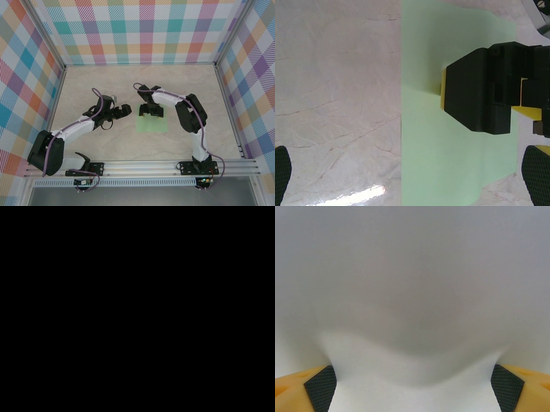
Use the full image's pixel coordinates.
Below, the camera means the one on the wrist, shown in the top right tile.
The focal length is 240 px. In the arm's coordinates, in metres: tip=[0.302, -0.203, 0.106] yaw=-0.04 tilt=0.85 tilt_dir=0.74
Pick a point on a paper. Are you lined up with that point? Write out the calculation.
Paper: at (455, 158)
Going straight down, the gripper lands at: (322, 130)
Error right in the image ≈ 0.137 m
Error up in the image ≈ -0.042 m
Image right, in the arm's axes = (cos(yaw), sin(yaw)) = (cos(-0.04), sin(-0.04)) = (0.999, -0.040)
Image up, in the arm's axes = (-sin(yaw), cos(yaw)) = (0.040, 0.999)
Move = error right * image right + error up * image up = 0.137 * (0.999, -0.040) + (-0.042) * (0.040, 0.999) = (0.135, -0.047) m
Goal = tip + move = (0.302, -0.203) + (0.135, -0.047) = (0.437, -0.250) m
Distance to move = sqrt(0.135^2 + (-0.047)^2) = 0.143 m
Lined up (within 0.02 m)? 0.143 >= 0.02, so no
